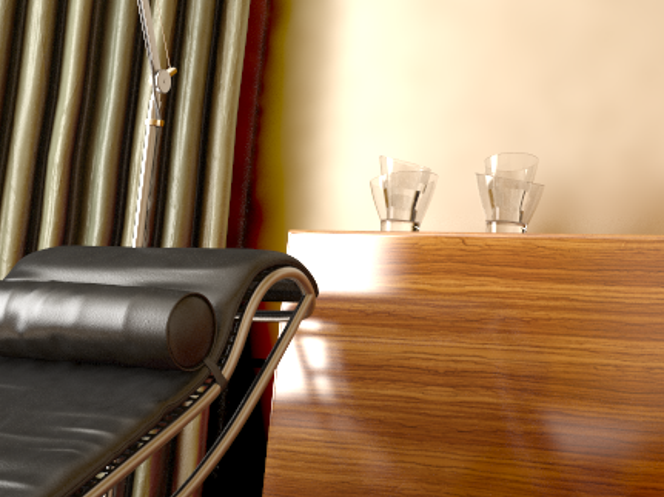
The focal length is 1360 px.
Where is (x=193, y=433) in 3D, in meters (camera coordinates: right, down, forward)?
(-0.33, 0.44, 3.37)

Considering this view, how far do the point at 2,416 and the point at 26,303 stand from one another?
201 millimetres

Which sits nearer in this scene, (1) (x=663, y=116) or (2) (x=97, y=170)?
(1) (x=663, y=116)

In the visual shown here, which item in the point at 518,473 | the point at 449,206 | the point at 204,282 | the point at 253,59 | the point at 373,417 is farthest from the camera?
the point at 253,59

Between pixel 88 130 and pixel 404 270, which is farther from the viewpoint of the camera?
pixel 88 130

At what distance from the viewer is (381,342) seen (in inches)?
114

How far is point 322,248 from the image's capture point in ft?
9.88

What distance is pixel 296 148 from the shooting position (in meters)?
3.63

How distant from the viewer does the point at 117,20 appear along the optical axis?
3.45 meters

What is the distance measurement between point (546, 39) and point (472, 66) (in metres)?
0.21

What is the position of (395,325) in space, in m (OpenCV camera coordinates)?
(0.13, 0.16, 2.89)

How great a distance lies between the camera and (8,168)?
342 cm

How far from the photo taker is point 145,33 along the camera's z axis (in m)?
2.94

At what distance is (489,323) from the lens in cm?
277

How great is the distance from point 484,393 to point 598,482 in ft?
0.98

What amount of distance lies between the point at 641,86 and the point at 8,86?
157 centimetres

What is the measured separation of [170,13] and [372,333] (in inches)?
42.3

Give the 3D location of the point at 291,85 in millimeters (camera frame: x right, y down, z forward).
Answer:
(-107, -439, 3665)

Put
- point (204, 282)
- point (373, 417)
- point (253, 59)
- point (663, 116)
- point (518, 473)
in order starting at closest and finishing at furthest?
point (204, 282) < point (518, 473) < point (373, 417) < point (663, 116) < point (253, 59)

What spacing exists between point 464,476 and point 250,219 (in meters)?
1.17

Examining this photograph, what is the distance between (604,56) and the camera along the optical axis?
10.4ft

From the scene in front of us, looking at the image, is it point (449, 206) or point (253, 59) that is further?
point (253, 59)

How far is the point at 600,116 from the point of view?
3.17m
